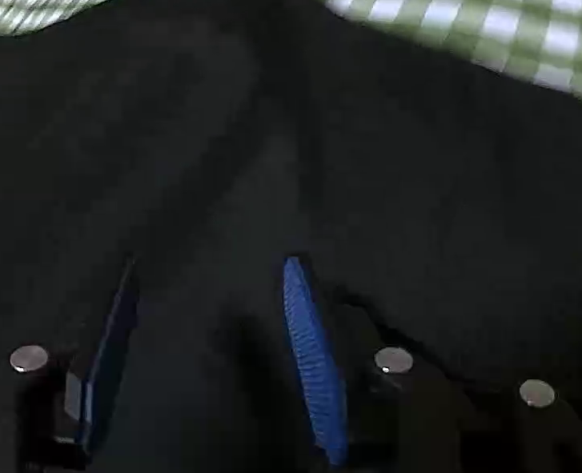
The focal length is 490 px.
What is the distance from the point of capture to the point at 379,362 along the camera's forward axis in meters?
0.083

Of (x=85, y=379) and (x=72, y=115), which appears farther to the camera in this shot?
(x=72, y=115)

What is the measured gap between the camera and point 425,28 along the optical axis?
0.203 m

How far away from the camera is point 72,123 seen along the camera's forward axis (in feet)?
0.794

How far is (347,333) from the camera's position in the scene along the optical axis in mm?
93

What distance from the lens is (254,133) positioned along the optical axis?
0.636ft

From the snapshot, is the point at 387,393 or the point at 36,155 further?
the point at 36,155

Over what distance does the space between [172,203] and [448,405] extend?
0.493 ft

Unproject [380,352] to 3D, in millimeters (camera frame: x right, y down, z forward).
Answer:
(16, 21, 86)

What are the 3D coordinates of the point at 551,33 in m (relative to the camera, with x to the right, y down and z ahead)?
(0.116, -0.080, 0.178)

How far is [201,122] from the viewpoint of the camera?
205 mm

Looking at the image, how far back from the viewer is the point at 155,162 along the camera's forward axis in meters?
0.208

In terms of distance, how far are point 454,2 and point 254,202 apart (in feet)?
0.434

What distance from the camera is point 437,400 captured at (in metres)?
0.074

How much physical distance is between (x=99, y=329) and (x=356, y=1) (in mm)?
204

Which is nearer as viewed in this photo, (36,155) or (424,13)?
(424,13)

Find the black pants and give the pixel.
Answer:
(286, 123)

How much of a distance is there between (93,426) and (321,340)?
0.043m
